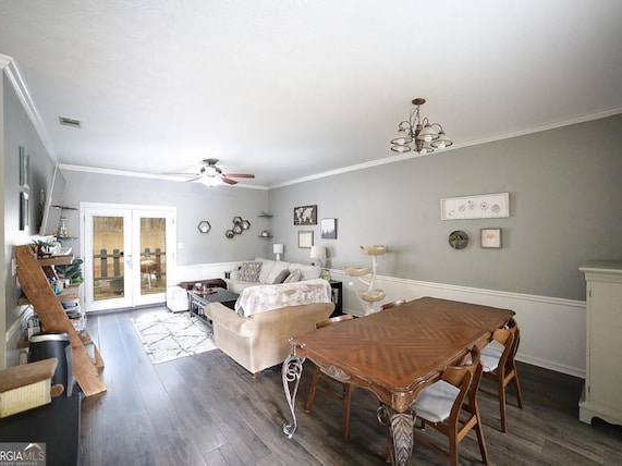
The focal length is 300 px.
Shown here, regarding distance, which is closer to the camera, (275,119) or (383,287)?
(275,119)

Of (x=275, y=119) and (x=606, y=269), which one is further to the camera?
(x=275, y=119)

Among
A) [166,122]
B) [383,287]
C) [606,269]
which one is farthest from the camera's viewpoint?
[383,287]

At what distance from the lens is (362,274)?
461 cm

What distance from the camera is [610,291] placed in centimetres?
223

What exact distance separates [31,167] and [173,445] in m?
3.17

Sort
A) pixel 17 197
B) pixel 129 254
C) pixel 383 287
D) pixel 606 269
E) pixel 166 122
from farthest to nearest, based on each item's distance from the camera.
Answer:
pixel 129 254
pixel 383 287
pixel 166 122
pixel 17 197
pixel 606 269

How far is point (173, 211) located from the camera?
21.5 feet

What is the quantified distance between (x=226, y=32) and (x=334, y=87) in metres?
1.01

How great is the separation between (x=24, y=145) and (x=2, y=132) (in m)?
0.84

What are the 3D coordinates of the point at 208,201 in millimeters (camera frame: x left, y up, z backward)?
(2357, 724, -6991)

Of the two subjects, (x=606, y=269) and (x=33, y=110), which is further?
(x=33, y=110)

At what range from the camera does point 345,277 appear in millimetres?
5610

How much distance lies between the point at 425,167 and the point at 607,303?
8.92 ft

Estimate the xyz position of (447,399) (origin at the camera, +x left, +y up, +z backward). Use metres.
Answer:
(-0.86, -1.05, -1.83)

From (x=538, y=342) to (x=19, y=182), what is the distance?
5.51 m

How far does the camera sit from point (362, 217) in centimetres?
534

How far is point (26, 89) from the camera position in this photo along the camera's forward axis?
2669mm

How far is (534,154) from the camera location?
3352 millimetres

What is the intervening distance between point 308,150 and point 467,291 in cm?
303

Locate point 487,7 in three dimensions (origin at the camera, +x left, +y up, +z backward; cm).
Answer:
(-100, 128, -162)

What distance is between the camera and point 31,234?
3388 mm

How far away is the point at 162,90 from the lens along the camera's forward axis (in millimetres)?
2664
